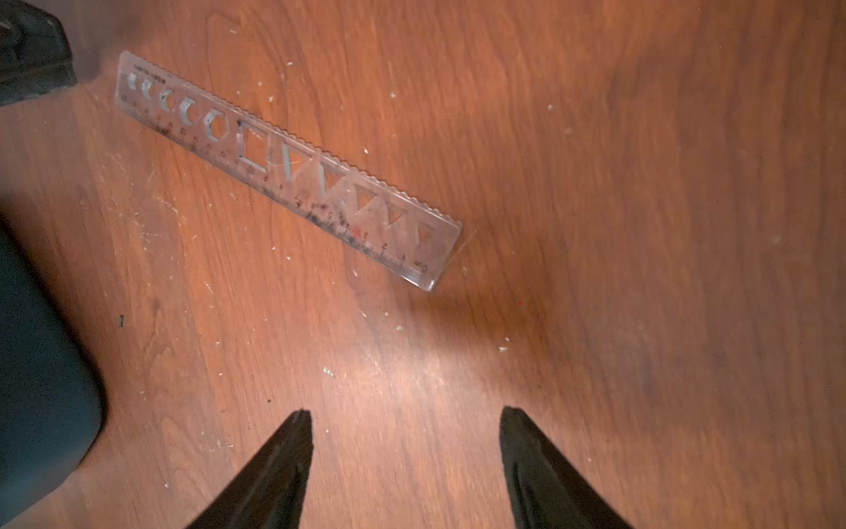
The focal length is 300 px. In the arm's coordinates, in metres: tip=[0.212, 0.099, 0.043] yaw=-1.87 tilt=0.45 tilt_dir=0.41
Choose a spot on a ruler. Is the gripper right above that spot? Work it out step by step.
Ruler: at (289, 168)
Where the gripper would land: (440, 377)
Offset right in the picture ~ -0.072 m
Offset up in the picture ~ 0.084 m
Picture right, in the arm's axes = (cos(yaw), sin(yaw)) = (cos(-1.87), sin(-1.87)) = (-0.295, -0.956)
Picture up, in the arm's axes = (-sin(yaw), cos(yaw)) = (0.956, -0.295)
Move = offset right * picture right + offset up * picture up = -0.072 * (-0.295, -0.956) + 0.084 * (0.956, -0.295) = (0.102, 0.044) m
Target = tip + move = (0.212, 0.099) + (0.102, 0.044) = (0.314, 0.143) m
Length of the move = sqrt(0.102**2 + 0.044**2) = 0.111 m
Lined up (within 0.02 m)? 0.111 >= 0.02, so no
